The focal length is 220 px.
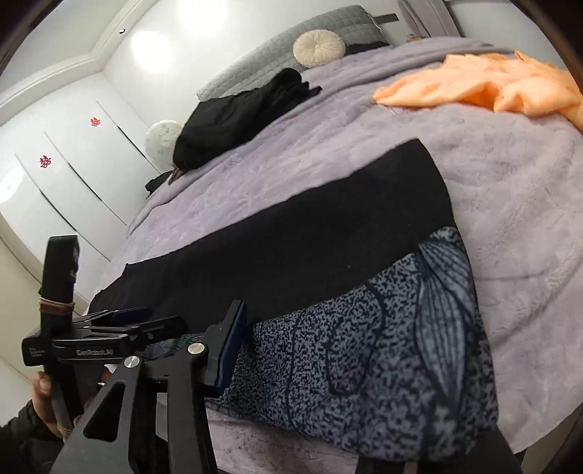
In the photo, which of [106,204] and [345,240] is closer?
[345,240]

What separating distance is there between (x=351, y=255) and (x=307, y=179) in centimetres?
13.1

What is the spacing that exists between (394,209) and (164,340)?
0.199m

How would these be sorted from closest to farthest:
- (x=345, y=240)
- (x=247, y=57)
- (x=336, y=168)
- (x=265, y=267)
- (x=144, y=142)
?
(x=345, y=240) → (x=265, y=267) → (x=336, y=168) → (x=247, y=57) → (x=144, y=142)

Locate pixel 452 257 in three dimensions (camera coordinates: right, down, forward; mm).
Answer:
(75, 4, 80)

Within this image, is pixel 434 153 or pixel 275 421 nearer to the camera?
pixel 275 421

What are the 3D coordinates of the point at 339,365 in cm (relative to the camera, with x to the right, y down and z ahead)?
(2.2, 4.8, 8.1)

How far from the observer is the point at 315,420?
0.231ft

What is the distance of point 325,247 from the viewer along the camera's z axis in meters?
0.145

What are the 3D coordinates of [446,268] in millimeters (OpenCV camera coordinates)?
(70, 9, 79)

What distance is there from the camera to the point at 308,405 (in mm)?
76

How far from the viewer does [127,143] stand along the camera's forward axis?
1.730 m

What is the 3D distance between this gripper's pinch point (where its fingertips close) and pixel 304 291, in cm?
1.5

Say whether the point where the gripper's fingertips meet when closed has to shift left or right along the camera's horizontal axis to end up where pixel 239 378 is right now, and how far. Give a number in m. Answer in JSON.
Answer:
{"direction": "left", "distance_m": 0.026}

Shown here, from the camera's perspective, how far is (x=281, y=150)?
14.94 inches

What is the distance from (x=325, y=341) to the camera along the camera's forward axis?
0.092 m

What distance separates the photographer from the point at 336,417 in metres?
0.067

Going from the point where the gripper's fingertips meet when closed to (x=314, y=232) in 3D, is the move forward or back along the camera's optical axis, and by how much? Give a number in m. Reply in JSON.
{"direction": "forward", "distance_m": 0.026}

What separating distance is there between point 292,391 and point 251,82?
2044 mm

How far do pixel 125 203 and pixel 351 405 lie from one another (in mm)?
2217

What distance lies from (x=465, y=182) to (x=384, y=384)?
0.134m

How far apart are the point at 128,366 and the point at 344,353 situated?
0.293 feet

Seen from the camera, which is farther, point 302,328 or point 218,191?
point 218,191

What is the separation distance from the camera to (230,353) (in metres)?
0.084

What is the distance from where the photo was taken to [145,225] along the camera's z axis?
642 millimetres

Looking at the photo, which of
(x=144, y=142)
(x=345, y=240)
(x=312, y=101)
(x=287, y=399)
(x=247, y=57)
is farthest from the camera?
(x=144, y=142)

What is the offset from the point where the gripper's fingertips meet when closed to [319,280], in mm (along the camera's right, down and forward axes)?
(19, -17, 4)
